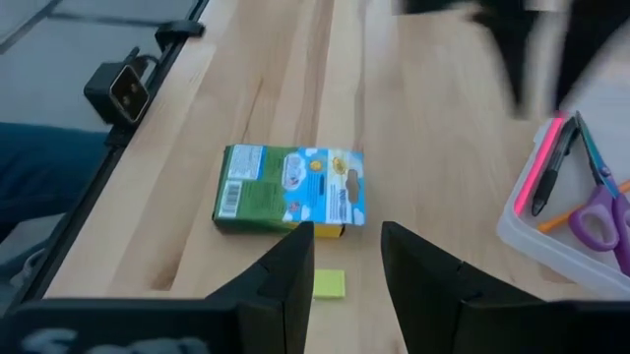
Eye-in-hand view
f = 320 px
in the frame, does the black pen at (569, 132) sit left or right of the green-yellow crayon box at (287, 186)? Answer: right
Which horizontal direction does the purple-handled scissors at (606, 206) take toward the small yellow eraser at (329, 286) in this image, right or left? Answer: left
vertically in the picture, does the green-yellow crayon box at (287, 186) go down or up to reach the small yellow eraser at (329, 286)? Answer: down
From the green-yellow crayon box at (287, 186), which vertical direction in the image leads to the black pen at (569, 132)? Say up or down. Answer: up
In this photo, which way must the black pen at (569, 132) travel vertically to reach the purple-handled scissors at (606, 206): up or down? Answer: down
